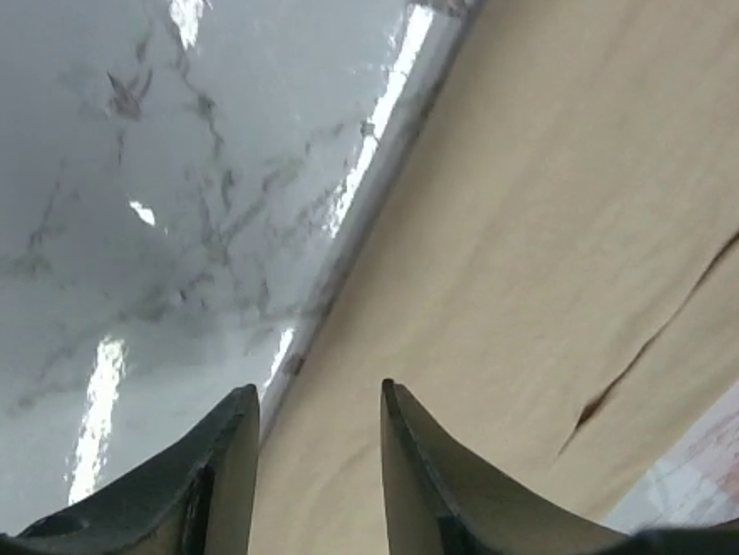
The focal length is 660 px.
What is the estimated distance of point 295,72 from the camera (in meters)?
0.12

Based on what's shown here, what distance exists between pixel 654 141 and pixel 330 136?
100 mm

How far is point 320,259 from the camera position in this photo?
15.0cm

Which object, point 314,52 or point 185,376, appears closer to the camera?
point 314,52

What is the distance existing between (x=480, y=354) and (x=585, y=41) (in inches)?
3.83

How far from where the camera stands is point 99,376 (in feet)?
0.46

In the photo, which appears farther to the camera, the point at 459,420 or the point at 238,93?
the point at 459,420

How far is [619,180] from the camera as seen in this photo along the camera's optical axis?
18.8 cm

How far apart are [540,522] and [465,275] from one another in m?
0.11

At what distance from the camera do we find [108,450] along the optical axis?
15.3 centimetres

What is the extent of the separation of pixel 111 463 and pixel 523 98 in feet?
0.43

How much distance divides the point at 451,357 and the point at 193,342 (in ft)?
0.28

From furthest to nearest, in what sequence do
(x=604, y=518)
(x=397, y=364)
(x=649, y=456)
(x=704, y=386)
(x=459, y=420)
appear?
(x=604, y=518), (x=649, y=456), (x=704, y=386), (x=459, y=420), (x=397, y=364)

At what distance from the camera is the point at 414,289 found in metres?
0.17

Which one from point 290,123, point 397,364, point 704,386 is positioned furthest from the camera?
point 704,386

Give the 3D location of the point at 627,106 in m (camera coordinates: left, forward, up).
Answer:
(-0.064, 0.171, 0.042)

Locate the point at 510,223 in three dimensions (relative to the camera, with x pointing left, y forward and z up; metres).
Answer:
(-0.037, 0.176, 0.014)

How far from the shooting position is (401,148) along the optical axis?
0.14 meters

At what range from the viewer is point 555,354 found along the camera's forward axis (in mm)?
234

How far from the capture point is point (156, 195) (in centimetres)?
12.0

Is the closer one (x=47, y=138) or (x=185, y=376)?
(x=47, y=138)

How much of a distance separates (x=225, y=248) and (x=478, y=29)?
67 millimetres

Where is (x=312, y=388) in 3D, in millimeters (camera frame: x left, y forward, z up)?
(16, 178, -30)
